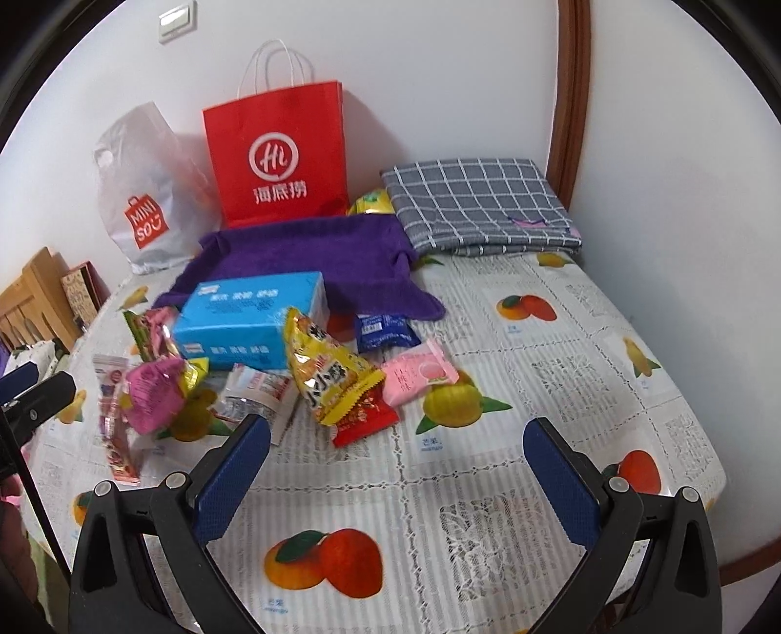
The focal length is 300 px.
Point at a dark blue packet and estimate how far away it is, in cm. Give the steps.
Position in the image: (383, 331)
Edge pixels: (355, 335), (413, 329)
Size in pixels = √((413 − 355)² + (335 − 329)²) = 58 px
Physical size ≈ 5.8 cm
Depth = focal length × physical size ÷ size in pixels = 300 × 5.8 ÷ 58 = 30.0 cm
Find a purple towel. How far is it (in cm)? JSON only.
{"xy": [313, 258], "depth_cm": 43.7}
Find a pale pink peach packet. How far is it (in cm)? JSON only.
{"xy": [418, 373], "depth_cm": 25.3}
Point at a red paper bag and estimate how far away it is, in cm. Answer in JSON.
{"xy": [278, 150], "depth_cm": 39.3}
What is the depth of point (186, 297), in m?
0.321
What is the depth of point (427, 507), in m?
0.188
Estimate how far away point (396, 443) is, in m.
0.225
